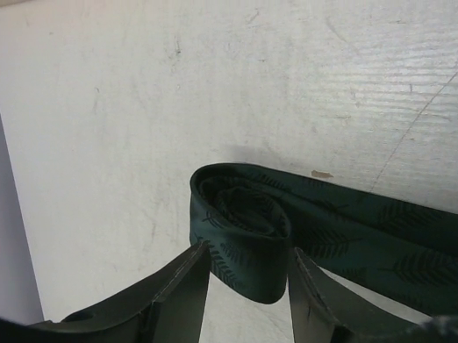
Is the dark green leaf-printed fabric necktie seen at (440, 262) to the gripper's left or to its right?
right

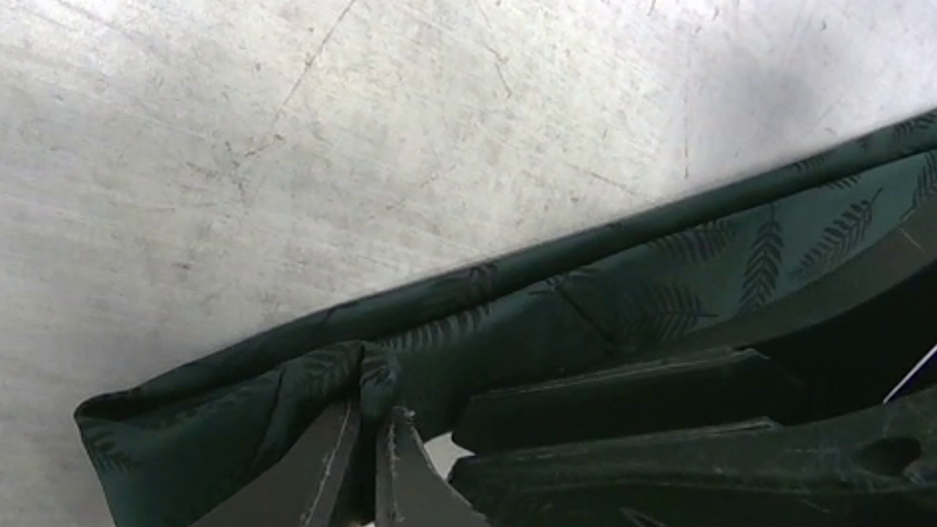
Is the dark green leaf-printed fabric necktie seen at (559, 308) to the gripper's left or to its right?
right

